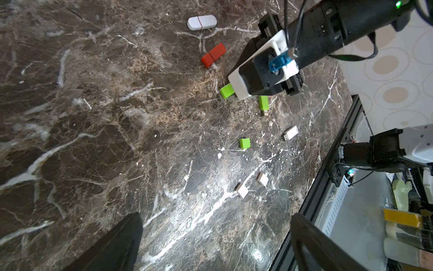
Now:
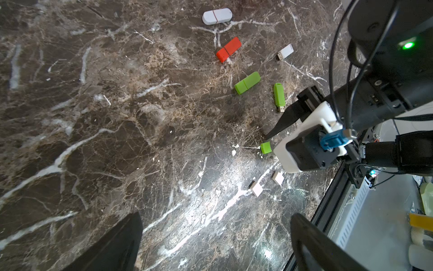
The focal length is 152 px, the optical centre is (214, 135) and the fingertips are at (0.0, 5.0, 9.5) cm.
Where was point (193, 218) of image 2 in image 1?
[178, 222]
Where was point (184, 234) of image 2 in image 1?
[169, 239]
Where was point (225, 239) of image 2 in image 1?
[211, 241]
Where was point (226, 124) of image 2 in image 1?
[212, 127]
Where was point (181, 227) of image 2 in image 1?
[166, 232]
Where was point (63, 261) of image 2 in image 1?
out of view
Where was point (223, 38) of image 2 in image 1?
[208, 44]
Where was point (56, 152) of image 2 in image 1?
[29, 159]
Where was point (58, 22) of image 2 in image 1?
[33, 22]
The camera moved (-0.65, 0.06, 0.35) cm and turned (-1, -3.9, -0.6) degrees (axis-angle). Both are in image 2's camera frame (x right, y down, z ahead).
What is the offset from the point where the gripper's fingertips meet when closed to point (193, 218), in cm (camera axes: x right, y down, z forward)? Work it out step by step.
In image 1: (178, 222)
Lens distortion: small
Without the rotation = (178, 222) rotated by (1, 3.9, 0.6) degrees = (188, 217)
Disparity in x = 188 - 193 = -5 px, too small to triangulate
Depth: about 20.9 cm
Right of the camera: about -2.9 cm
Down from the camera: about 10.7 cm
From the fingertips = (right, down, depth) - fingertips = (-2.9, 10.7, 20.9) - (0.0, 5.0, 9.5) = (-2.9, 5.7, 11.4) cm
Would the fingertips close on that exact spot? no
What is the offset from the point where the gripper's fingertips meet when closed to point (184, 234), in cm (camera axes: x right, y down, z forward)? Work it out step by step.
In image 1: (169, 239)
Lens distortion: small
Without the rotation = (169, 239) rotated by (1, 3.9, 0.6) degrees = (179, 233)
Disparity in x = 179 - 184 = -5 px, too small to triangulate
Depth: about 20.2 cm
Right of the camera: about -4.0 cm
Down from the camera: about 12.3 cm
From the fingertips = (right, down, depth) - fingertips = (-4.0, 12.3, 20.2) - (0.0, 5.0, 9.5) = (-4.0, 7.3, 10.7) cm
Would the fingertips close on that exact spot? no
